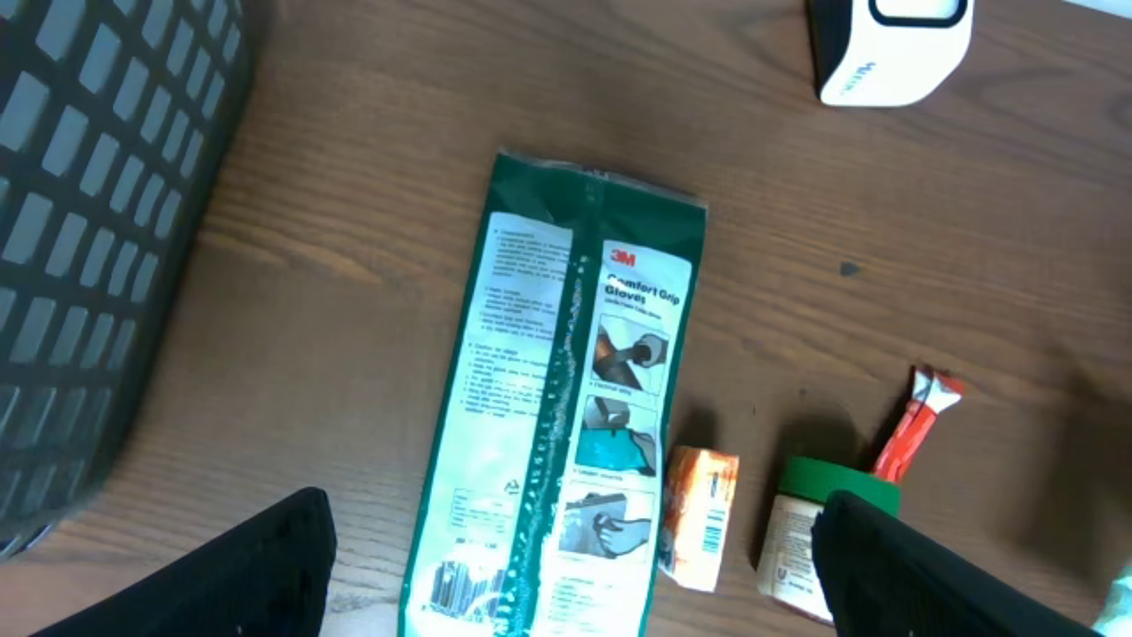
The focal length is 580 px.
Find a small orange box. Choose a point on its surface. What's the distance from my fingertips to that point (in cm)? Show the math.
Where the fingertips would meet: at (564, 522), depth ≈ 9.5 cm
Small orange box: at (701, 480), depth ≈ 32.1 cm
Forward = object depth − fingertip depth = 32.1 − 9.5 = 22.6 cm
Right of the fingertips ≈ 7.4 cm
Down from the fingertips ≈ 5.6 cm
Total distance = √(forward² + right² + down²) = √(22.6² + 7.4² + 5.6²) = 24.4 cm
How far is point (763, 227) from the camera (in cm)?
40.9
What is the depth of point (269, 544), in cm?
8.1
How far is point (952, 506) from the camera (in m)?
0.394
